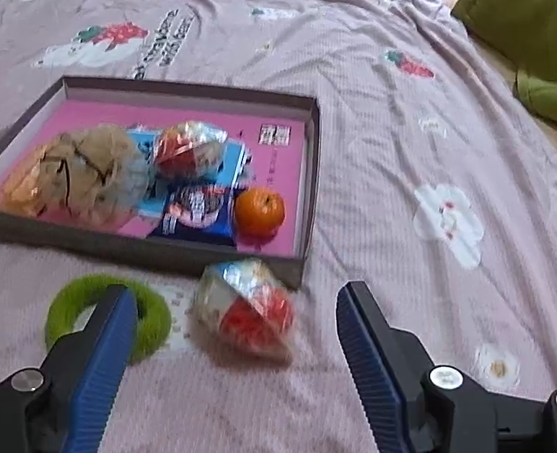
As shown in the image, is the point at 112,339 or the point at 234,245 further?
the point at 234,245

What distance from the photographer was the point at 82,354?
83 mm

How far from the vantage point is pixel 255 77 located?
533 mm

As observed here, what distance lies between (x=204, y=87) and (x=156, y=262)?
0.23 meters

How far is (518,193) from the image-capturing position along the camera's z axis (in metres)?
0.40

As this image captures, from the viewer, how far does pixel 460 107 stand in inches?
20.25

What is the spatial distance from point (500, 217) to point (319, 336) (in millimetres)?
212

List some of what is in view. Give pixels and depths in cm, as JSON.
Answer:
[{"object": "wrapped red-and-white ball", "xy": [248, 313], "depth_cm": 24.3}]

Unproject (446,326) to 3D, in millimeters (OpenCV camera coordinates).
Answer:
(116, 71, 286)

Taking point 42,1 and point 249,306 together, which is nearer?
point 249,306

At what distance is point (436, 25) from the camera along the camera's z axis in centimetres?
65.2

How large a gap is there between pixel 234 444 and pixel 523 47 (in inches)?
27.44

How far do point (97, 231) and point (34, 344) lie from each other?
95 mm

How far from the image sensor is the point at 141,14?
0.66m

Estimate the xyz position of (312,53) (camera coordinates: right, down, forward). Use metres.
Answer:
(0.051, -0.238, 0.584)

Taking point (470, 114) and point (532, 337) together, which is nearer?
point (532, 337)

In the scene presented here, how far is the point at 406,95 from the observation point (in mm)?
518

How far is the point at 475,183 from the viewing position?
40.9 cm
